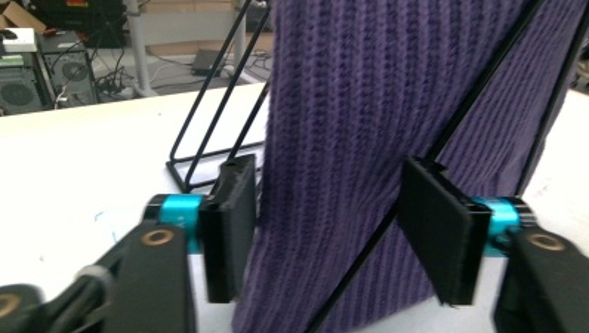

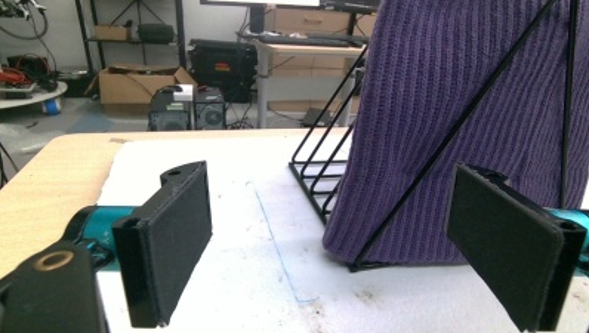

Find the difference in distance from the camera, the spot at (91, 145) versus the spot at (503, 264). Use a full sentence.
Subtracting the depth of the spot at (503, 264) from that of the spot at (91, 145) gives 32.0 cm.
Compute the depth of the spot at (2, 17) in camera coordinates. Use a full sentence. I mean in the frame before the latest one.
Looking through the camera, the spot at (2, 17) is about 176.6 cm away.
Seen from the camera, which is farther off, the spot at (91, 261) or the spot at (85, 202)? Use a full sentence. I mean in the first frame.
Seen from the camera, of the spot at (91, 261) and the spot at (85, 202) the further one is the spot at (85, 202).
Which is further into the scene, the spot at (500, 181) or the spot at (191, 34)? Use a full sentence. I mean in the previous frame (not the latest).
Out of the spot at (500, 181) and the spot at (191, 34), the one further from the camera is the spot at (191, 34).
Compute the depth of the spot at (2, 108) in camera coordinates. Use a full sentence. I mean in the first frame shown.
From the look of it, the spot at (2, 108) is 110.3 cm from the camera.
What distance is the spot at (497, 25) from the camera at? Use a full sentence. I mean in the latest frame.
From the lens, the spot at (497, 25) is about 17.9 cm away.
